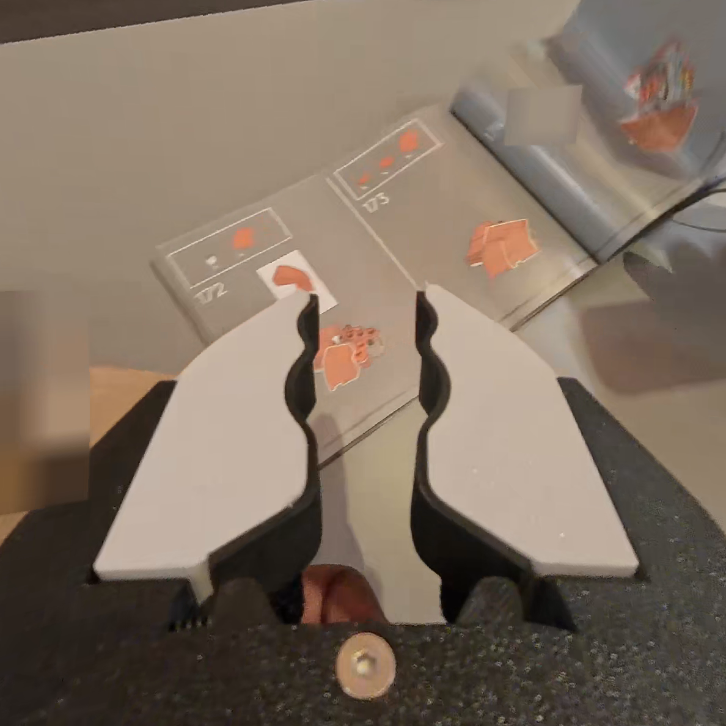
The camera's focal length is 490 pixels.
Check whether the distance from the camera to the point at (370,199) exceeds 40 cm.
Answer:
no
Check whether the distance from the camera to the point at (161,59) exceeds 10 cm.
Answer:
yes
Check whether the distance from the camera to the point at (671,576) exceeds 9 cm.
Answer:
no
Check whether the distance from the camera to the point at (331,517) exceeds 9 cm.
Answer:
yes
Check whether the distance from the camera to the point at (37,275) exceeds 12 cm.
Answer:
yes
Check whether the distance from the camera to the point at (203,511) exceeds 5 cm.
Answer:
yes
